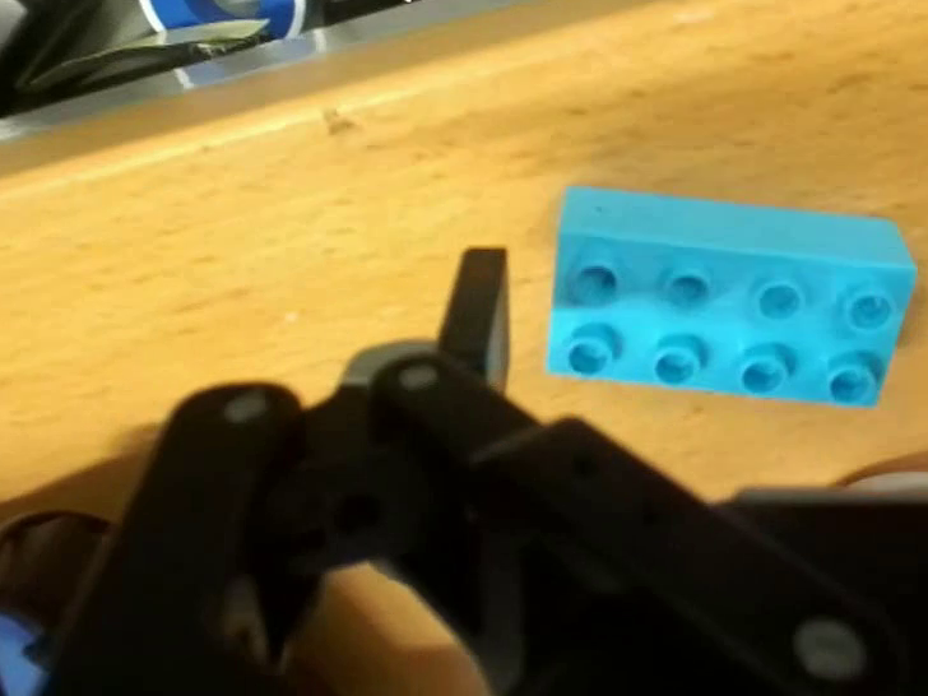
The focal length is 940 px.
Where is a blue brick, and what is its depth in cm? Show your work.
Position in the image: (729, 298)
Endpoints: (555, 280), (902, 316)
Size in pixels = √((902 - 555)² + (316 - 280)²) = 349 px
Real size ≈ 6.5 cm
Depth = focal length · real size / size in pixels = 940 · 6.5 / 349 = 17.5 cm
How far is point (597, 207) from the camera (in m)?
0.179
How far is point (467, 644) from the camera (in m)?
0.107
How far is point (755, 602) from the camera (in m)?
0.071
